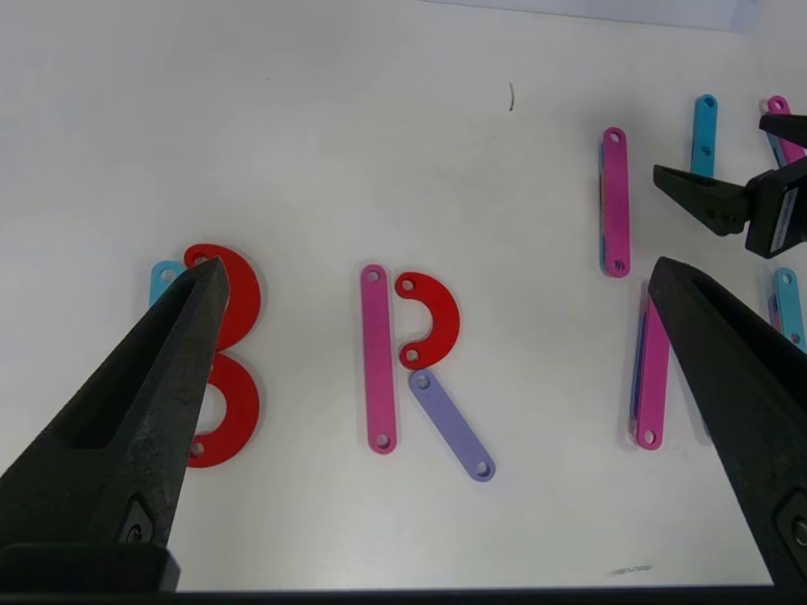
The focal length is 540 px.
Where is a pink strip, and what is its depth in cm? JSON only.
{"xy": [375, 278], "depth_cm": 38.7}
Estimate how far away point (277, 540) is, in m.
0.33
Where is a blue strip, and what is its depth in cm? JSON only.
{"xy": [704, 137], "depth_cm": 48.0}
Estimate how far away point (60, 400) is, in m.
0.33
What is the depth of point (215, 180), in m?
0.38
